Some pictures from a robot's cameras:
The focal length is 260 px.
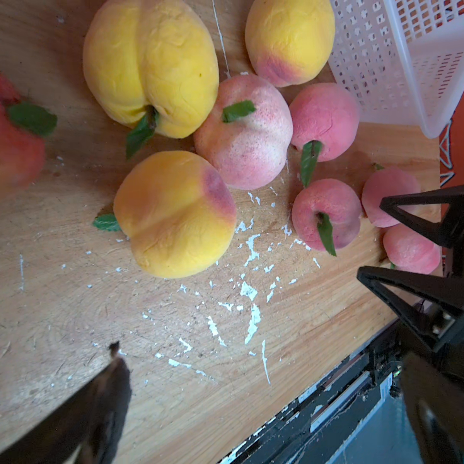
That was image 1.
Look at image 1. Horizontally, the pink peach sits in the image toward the right.
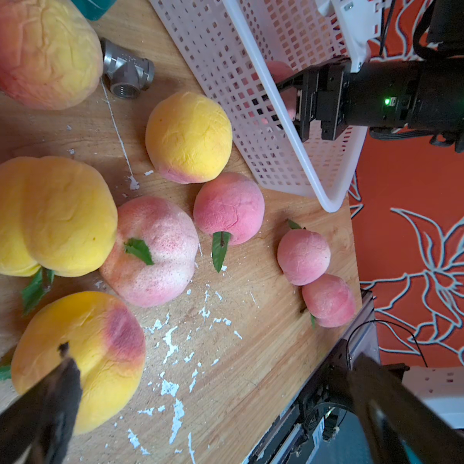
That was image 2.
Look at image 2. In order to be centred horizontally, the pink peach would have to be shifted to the right.
